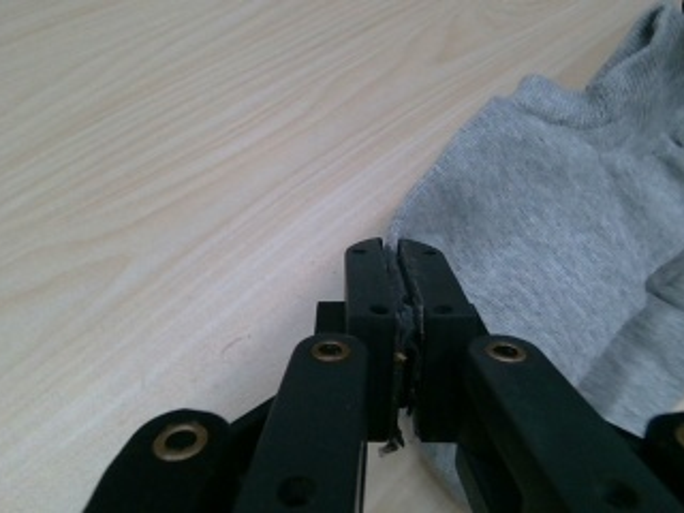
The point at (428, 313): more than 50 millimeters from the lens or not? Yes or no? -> Yes
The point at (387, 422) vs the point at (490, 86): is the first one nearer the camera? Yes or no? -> Yes
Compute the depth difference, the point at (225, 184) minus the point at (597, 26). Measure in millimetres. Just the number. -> -87
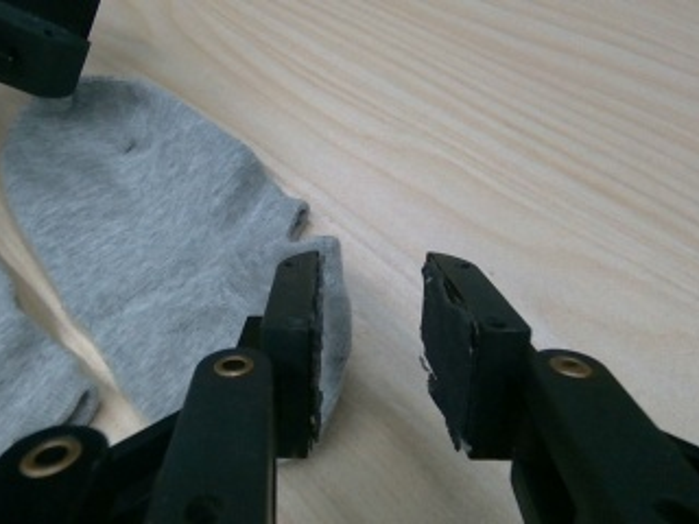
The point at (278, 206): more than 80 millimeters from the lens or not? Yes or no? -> Yes
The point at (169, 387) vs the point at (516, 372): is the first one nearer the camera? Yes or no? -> No
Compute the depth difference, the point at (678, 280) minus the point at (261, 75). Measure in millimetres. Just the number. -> -53
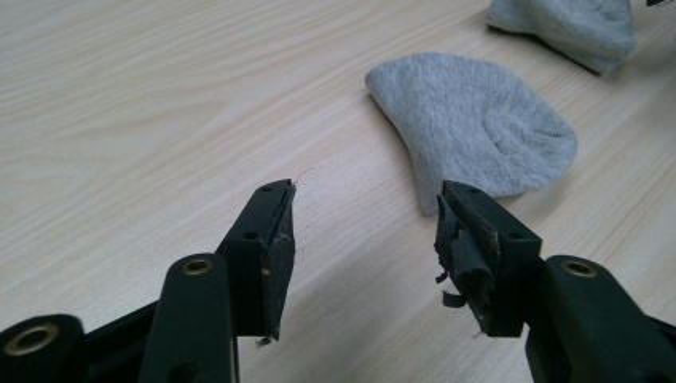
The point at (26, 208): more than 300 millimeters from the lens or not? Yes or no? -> No
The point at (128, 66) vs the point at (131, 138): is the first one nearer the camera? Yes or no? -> No
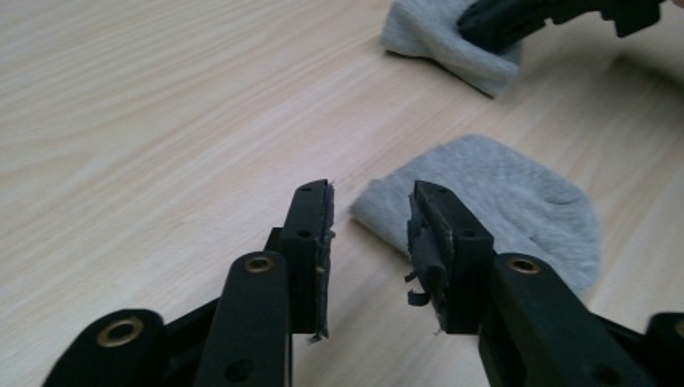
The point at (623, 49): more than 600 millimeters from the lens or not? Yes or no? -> No
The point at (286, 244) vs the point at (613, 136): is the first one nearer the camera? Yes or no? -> Yes
